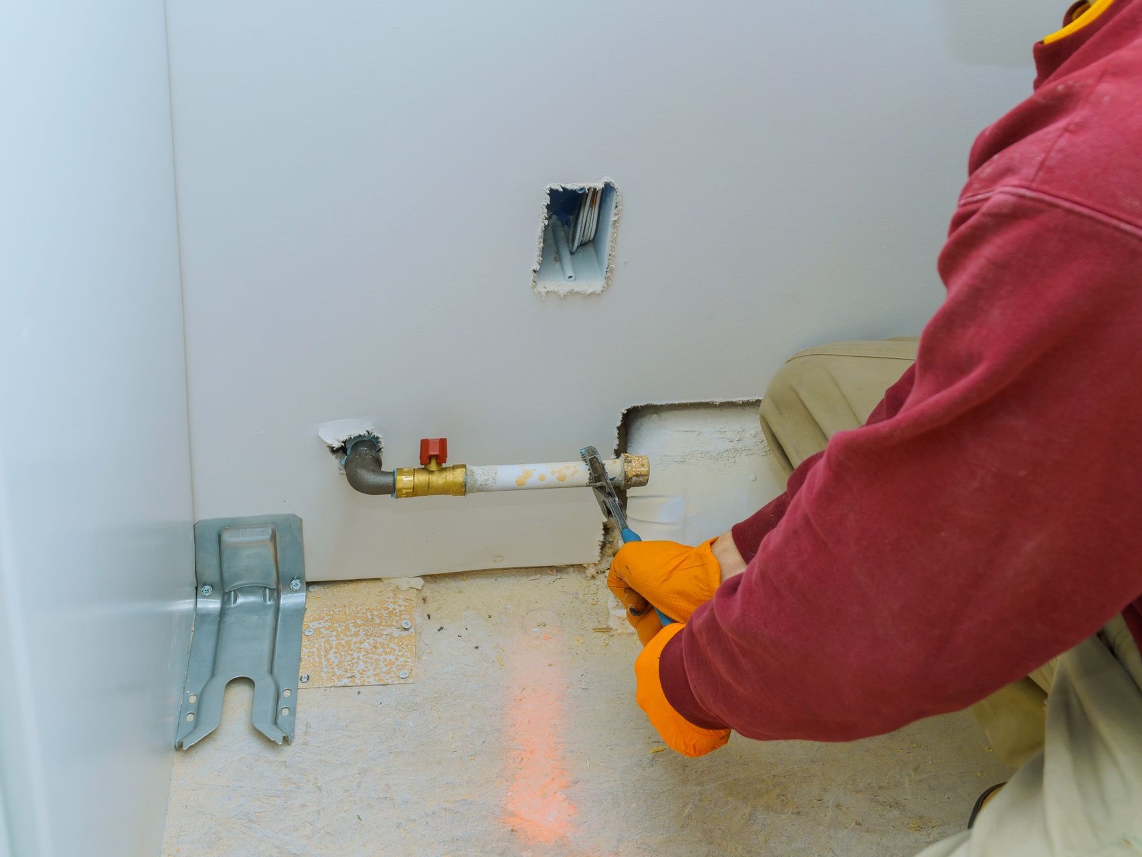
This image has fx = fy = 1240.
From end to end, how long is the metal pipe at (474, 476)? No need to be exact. About 1 ft
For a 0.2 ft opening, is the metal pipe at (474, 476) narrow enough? Yes
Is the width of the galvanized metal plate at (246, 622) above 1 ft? No
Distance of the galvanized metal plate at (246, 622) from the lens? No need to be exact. About 5 ft
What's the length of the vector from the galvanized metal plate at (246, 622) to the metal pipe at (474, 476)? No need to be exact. About 1 ft
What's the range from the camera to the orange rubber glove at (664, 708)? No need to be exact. About 4 ft
